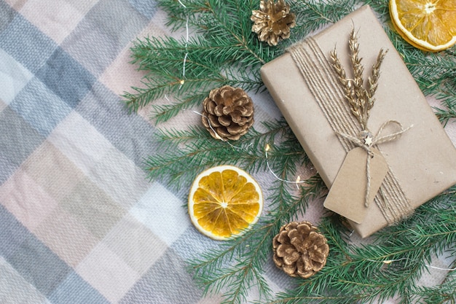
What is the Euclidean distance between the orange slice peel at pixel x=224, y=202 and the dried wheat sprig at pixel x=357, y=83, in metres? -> Best guess: 0.17 metres.
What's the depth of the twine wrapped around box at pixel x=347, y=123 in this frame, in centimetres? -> 60 centimetres from the camera.
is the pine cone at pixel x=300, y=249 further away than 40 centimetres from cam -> Yes.
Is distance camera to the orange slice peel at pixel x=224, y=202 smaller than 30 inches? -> Yes.
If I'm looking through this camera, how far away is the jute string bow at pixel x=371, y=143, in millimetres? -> It's about 596 millimetres away.
